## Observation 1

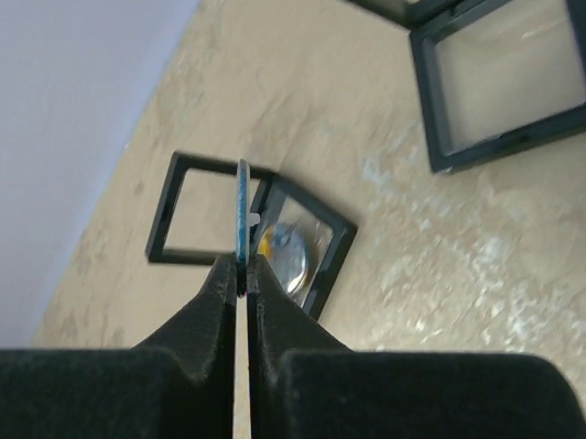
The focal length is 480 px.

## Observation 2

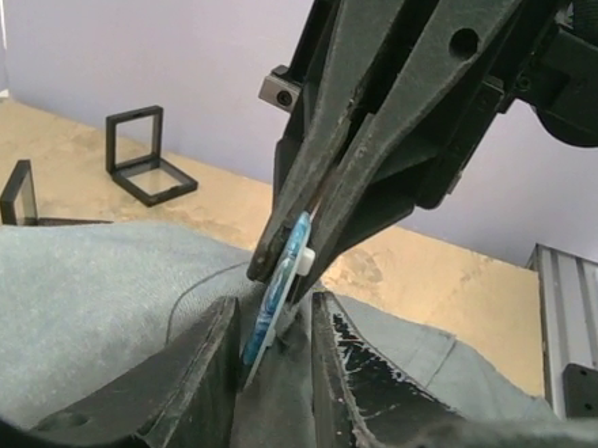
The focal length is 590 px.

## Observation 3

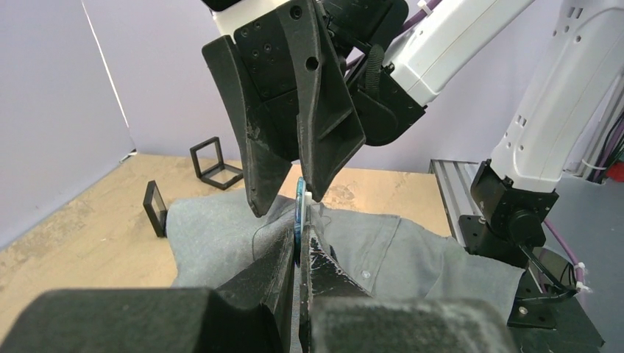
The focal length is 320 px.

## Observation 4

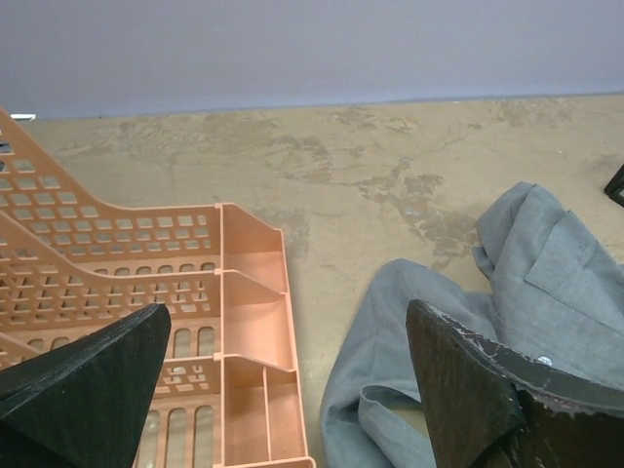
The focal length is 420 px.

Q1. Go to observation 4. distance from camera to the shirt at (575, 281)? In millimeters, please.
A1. 359 mm

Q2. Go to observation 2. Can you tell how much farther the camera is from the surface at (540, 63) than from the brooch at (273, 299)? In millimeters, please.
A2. 103 mm

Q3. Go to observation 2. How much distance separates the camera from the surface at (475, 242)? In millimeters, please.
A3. 714 mm

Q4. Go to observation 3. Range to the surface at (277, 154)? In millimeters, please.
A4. 215 mm

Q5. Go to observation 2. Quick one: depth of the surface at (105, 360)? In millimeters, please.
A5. 179 mm

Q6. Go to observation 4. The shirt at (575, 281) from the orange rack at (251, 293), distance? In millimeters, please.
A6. 289 mm

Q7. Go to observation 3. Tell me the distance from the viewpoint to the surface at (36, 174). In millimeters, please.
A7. 571 mm

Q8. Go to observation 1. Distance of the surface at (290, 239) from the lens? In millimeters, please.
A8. 271 mm

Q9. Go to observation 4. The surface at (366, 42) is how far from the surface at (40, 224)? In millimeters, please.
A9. 516 mm

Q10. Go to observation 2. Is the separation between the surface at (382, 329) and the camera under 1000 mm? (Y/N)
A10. Y

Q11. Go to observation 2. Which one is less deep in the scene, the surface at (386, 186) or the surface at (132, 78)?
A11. The surface at (386, 186)

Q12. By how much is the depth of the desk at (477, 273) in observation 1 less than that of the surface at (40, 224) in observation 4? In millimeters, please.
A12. 217 mm

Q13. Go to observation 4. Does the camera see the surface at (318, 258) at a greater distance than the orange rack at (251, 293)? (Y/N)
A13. Y

